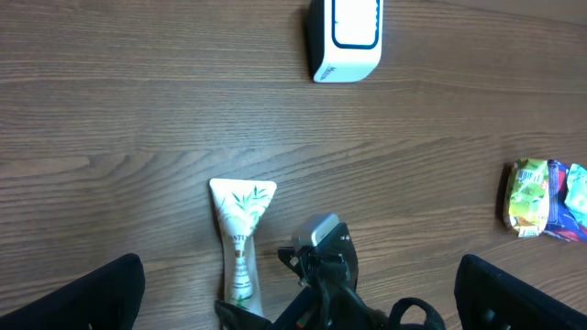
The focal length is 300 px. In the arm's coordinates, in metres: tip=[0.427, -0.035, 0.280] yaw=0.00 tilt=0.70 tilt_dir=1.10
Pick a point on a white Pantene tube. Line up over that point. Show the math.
White Pantene tube: at (241, 196)
Going straight down, the gripper lands at: (209, 227)
Offset right in the picture ≈ 0.035 m
Offset up in the picture ≈ 0.037 m
Picture right, in the arm's axes = (cos(yaw), sin(yaw)) = (cos(0.00), sin(0.00)) = (1.000, 0.000)
Picture up, in the arm's axes = (-sin(yaw), cos(yaw)) = (0.000, 1.000)
Move = offset right × picture right + offset up × picture up = 0.035 × (1.000, 0.000) + 0.037 × (0.000, 1.000) = (0.035, 0.037) m
New position = tip + move = (0.427, -0.035) + (0.035, 0.037) = (0.462, 0.002) m
Distance to move = √(0.035² + 0.037²) = 0.051 m
Lined up already (within 0.02 m)? 0.051 ≥ 0.02, so no
